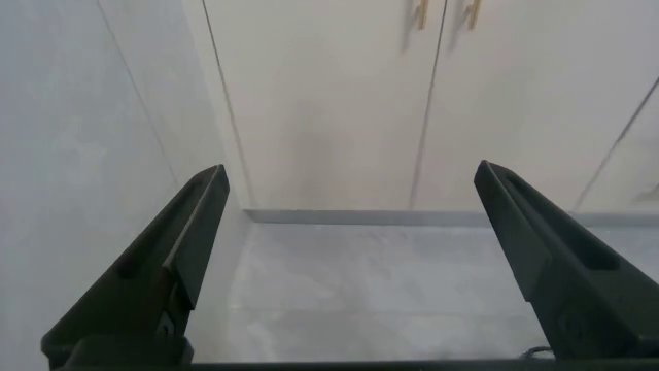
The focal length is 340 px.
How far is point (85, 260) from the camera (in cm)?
33.2
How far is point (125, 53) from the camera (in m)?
0.361
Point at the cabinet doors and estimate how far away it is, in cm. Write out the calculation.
Position in the image: (330, 93)
Endpoints: (228, 105), (426, 105)
Size in the image = 426 - 228 = 198 px
Real size ≈ 34.0 cm
Distance from the camera = focal length × real size / size in the image = 340 × 34.0 / 198 = 58.4 cm
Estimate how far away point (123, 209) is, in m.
0.375
